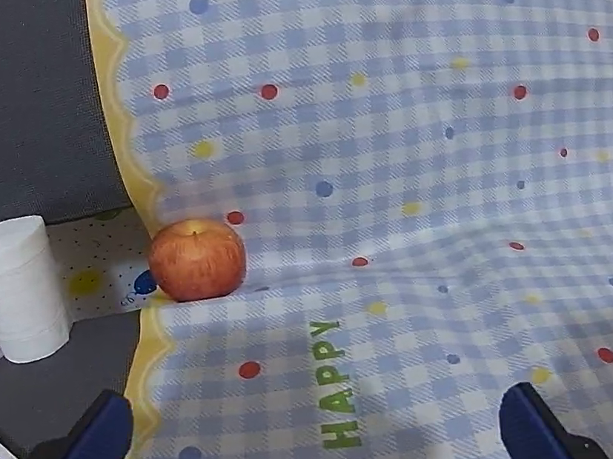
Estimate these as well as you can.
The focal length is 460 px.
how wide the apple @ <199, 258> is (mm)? I'd put it at 80 mm.
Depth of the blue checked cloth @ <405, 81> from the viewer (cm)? Approximately 35.9 cm.
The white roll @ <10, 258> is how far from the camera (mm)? Maybe 287 mm.
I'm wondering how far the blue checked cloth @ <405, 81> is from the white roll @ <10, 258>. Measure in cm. It comes to 34.6 cm.
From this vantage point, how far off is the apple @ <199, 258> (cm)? Roughly 35.3 cm from the viewpoint.
